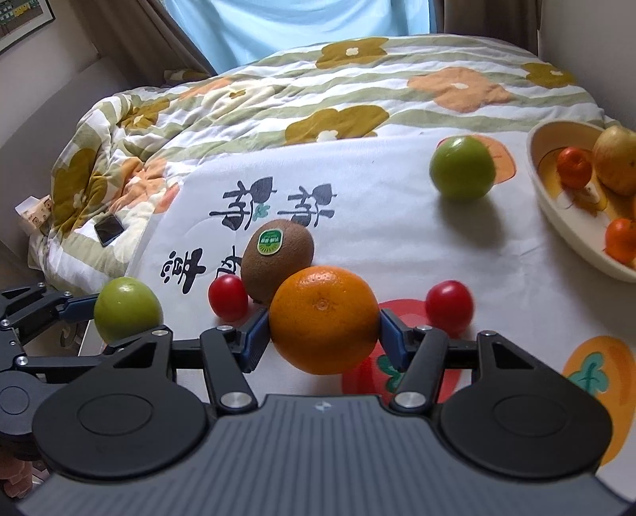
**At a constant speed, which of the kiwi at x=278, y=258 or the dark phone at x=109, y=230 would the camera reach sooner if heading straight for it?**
The kiwi.

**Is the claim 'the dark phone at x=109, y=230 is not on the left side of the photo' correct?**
No.

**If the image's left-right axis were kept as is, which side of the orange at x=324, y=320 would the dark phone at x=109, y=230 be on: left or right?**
Left.

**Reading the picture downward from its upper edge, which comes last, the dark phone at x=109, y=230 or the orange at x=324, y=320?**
The orange.

